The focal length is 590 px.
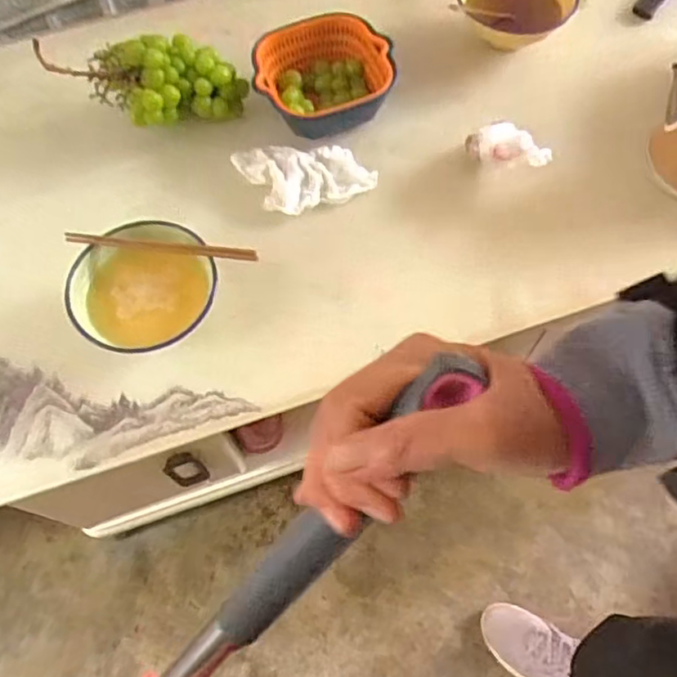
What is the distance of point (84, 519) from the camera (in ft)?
3.103

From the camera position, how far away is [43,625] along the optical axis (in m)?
1.054

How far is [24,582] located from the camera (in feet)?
3.625

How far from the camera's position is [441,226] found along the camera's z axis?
2.614 ft

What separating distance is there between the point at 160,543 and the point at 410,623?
489 mm

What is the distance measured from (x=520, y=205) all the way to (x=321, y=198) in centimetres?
27.0

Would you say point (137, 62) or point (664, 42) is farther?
point (664, 42)

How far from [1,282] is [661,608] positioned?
44.99 inches

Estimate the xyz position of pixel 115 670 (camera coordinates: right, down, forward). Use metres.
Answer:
(-0.368, 0.549, 0.983)

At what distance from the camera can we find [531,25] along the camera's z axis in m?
1.004

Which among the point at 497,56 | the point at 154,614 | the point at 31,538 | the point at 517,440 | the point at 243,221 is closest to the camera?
the point at 517,440

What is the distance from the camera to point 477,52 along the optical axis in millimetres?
919

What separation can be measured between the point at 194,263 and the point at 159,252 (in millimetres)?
44

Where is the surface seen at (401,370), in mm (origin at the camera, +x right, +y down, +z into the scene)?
(26, 13, 240)

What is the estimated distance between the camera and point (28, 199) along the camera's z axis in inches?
33.08

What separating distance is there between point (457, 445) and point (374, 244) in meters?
0.602

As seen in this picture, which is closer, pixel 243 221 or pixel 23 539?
pixel 243 221

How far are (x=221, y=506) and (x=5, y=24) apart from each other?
1051mm

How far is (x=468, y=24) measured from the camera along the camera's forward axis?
0.876 meters

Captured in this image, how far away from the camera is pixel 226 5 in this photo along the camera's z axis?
1.046 meters

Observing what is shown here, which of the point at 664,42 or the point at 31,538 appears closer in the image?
the point at 664,42

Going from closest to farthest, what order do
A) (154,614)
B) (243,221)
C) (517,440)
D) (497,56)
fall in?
(517,440), (243,221), (497,56), (154,614)

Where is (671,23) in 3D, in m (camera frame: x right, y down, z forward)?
(0.515, -0.488, 0.920)
